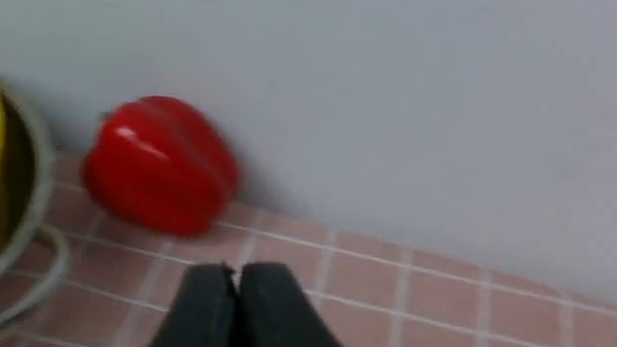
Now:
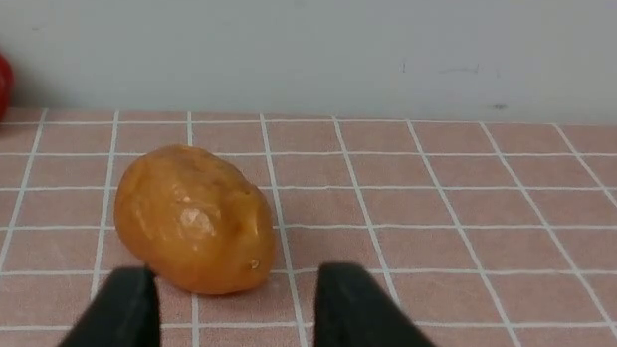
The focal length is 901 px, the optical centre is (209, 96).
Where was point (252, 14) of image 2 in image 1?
[510, 173]
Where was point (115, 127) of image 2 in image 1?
[329, 255]
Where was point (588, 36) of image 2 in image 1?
out of view
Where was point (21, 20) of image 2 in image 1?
[261, 118]
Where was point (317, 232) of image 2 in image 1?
out of view
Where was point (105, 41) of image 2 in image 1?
[343, 157]
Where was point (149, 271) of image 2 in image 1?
on the gripper
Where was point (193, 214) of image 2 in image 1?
out of view
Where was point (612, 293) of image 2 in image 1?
out of view
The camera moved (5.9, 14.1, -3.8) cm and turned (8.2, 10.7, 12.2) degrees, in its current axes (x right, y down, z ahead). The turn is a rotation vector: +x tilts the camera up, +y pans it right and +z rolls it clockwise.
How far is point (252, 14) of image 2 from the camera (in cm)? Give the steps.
In image 1: (510, 173)
Lens distortion: small
Without the rotation = (510, 173) rotated by (-8.2, -10.7, -12.2) degrees = (359, 252)
Parallax in y = 252 - 14 = 238 px
Pixels from centre = 252 - 96 = 156 px
Depth = (focal length · move down - pixels from centre · move ahead) / parallax = (901 · 14.1 - 156 · (-3.8)) / 238 = (12704.1 - (-592.8)) / 238 = 13296.9 / 238 = 55.9 cm
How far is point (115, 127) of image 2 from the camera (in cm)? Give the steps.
In image 1: (329, 255)
Lens distortion: small
Without the rotation = (329, 255) rotated by (-8.2, -10.7, -12.2) degrees = (208, 377)
Parallax in y = 377 - 127 = 250 px
Pixels from centre = 377 - 96 = 281 px
Depth = (focal length · move down - pixels from centre · move ahead) / parallax = (901 · 14.1 - 281 · (-3.8)) / 250 = (12704.1 - (-1067.8)) / 250 = 13771.9 / 250 = 55.1 cm
